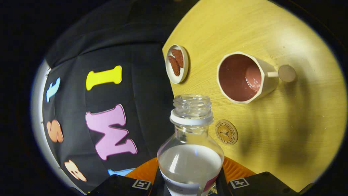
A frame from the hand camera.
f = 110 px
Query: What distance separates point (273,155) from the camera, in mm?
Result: 135 millimetres.
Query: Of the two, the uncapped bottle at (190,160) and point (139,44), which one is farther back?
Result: Point (139,44).
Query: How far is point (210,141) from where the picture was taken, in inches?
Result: 3.4 inches.
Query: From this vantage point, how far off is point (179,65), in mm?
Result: 457 millimetres.
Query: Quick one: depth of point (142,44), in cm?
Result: 84.4 centimetres.
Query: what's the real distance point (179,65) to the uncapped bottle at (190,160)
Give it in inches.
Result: 17.4 inches.
